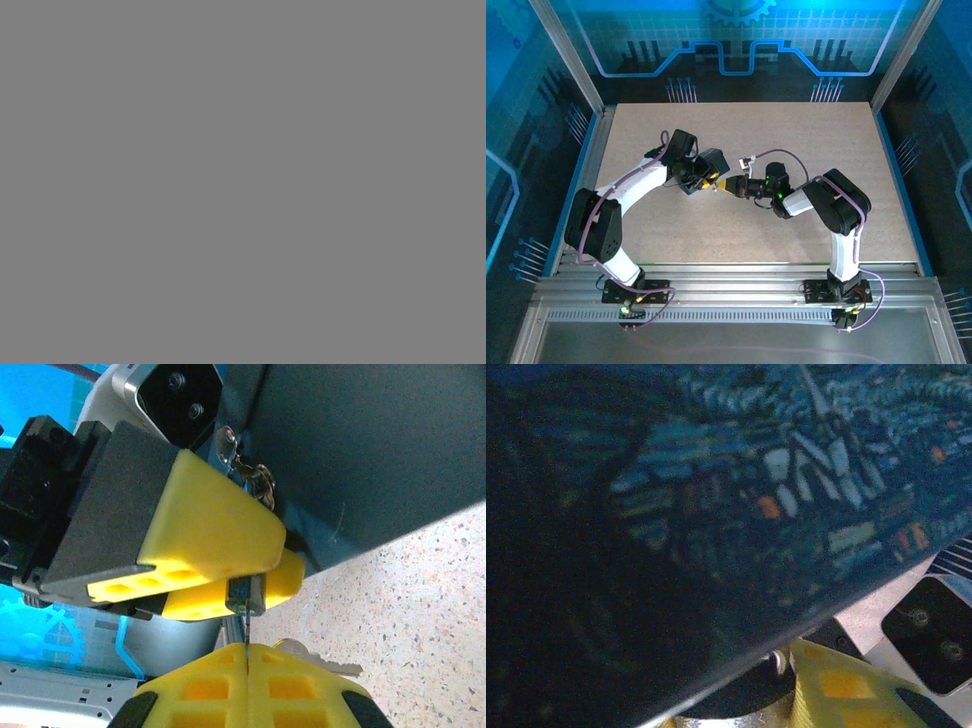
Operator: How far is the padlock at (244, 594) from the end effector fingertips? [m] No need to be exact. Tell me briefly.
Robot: About 0.02 m.
